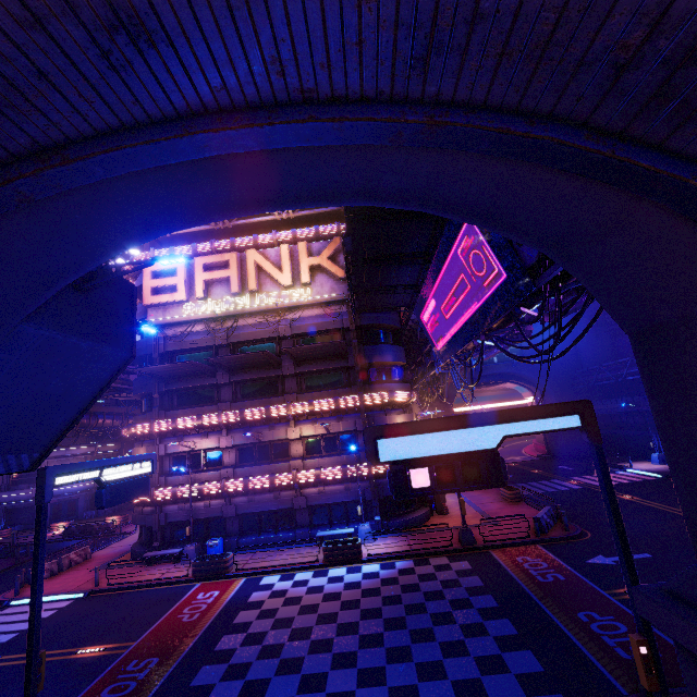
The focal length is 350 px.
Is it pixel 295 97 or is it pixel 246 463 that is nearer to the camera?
pixel 295 97

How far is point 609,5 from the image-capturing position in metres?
3.04

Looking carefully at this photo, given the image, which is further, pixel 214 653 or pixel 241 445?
pixel 241 445

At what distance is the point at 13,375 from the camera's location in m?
8.98

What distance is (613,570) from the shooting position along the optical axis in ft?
50.1

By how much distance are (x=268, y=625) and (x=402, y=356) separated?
19.0 meters

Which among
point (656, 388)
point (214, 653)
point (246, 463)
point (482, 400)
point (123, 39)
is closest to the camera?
point (123, 39)

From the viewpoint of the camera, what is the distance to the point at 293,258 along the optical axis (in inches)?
1064

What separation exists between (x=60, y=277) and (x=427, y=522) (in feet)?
83.1

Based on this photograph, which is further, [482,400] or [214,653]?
[482,400]

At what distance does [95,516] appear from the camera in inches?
1747

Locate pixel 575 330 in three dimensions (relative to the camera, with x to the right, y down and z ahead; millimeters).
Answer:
(30461, -2411, 46750)

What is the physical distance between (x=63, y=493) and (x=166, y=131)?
5492 centimetres

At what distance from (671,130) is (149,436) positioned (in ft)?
99.2

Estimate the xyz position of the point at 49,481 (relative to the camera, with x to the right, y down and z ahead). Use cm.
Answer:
(-867, 387, 1010)

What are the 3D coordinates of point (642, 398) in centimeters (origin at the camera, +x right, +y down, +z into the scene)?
(3035, 512, 3603)

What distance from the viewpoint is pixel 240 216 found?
742 cm

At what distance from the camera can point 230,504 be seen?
958 inches

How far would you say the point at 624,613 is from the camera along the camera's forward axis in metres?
12.2

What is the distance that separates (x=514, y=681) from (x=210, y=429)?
872 inches

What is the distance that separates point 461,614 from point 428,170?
1544 cm

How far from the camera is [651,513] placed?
21.6 metres

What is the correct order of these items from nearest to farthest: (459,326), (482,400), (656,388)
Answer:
(656,388), (459,326), (482,400)
